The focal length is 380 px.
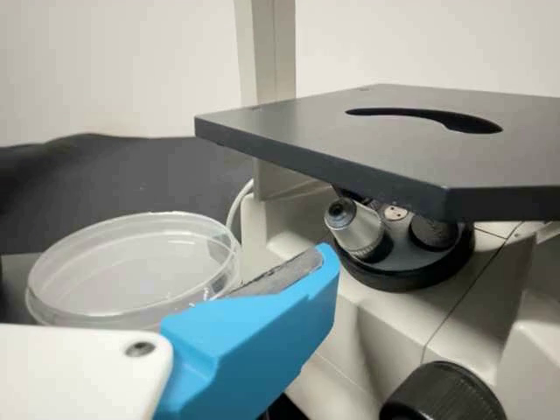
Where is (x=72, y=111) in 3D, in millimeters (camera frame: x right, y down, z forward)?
(-536, -251, 991)

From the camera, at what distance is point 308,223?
270 millimetres

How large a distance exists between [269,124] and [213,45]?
2.787ft

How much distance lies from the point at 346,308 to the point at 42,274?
5.84 inches

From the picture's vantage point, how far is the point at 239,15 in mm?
276

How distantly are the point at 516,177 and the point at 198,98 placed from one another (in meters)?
0.97

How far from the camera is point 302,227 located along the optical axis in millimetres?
268

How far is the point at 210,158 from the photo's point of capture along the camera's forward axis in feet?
2.60

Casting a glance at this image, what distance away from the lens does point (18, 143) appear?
101.6 centimetres

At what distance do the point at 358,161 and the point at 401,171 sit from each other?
17 mm

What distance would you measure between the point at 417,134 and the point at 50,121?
1.07 m

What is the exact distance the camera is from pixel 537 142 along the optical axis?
5.89 inches

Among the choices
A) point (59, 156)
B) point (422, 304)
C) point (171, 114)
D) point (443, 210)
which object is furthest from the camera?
point (171, 114)

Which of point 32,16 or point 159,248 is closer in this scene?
point 159,248

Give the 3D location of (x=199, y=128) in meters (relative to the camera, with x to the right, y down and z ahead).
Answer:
(-0.047, -0.047, 0.220)

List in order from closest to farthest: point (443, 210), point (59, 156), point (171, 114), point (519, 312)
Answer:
point (443, 210) → point (519, 312) → point (59, 156) → point (171, 114)

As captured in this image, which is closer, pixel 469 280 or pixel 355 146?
pixel 355 146

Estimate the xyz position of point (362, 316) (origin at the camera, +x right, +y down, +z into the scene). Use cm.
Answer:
(4.4, 5.7, 20.3)

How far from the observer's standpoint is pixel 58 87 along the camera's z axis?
96.2 cm

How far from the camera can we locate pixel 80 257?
18.2 cm

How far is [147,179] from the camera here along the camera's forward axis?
0.68 meters

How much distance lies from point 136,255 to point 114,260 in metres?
0.01

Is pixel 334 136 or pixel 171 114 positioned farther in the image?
pixel 171 114
